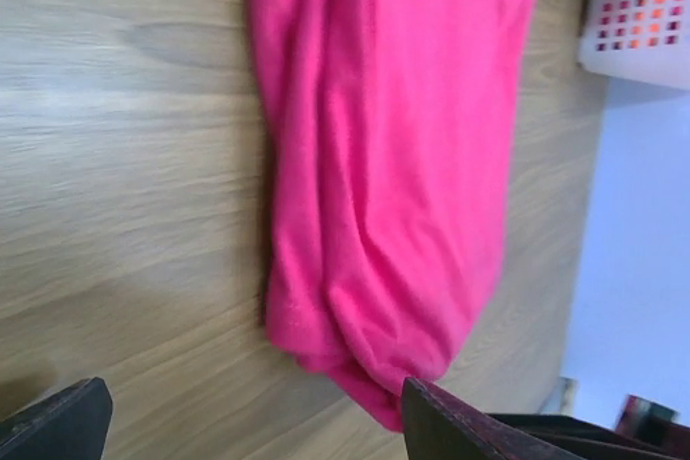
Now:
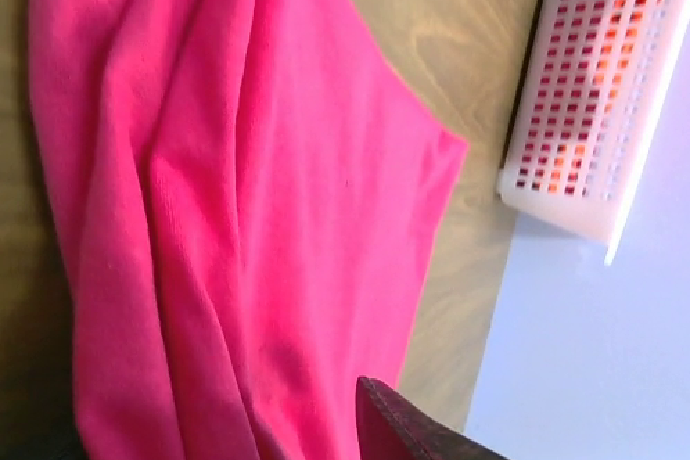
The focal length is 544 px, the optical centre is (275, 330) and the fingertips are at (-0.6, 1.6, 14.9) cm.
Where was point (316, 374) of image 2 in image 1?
[424, 201]
